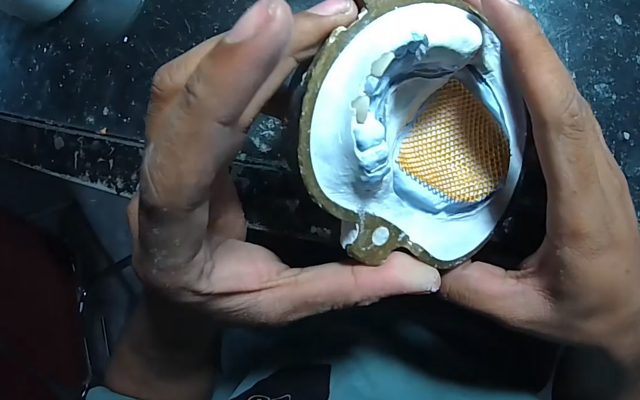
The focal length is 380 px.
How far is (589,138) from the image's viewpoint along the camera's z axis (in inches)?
3.99

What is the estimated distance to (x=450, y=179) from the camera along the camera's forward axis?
14.1cm

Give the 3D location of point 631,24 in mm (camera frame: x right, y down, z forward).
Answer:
(193, -101, 154)

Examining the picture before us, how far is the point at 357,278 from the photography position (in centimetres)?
13.5

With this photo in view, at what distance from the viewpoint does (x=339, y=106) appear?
0.344 ft

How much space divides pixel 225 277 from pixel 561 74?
13.2 cm

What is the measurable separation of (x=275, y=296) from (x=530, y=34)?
0.128 metres

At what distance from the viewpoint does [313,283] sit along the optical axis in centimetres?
14.0

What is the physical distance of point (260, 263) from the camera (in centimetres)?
14.6

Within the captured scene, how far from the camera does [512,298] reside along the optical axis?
0.142m

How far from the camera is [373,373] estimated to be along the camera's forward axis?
272mm

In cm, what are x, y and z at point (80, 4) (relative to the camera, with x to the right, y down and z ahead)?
(-17.0, -12.8, 19.7)

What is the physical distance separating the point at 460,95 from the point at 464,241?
0.060m

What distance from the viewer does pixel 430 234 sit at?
143 millimetres

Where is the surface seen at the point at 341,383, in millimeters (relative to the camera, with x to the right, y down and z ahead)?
(14, 140, 262)

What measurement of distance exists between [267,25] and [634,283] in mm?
169
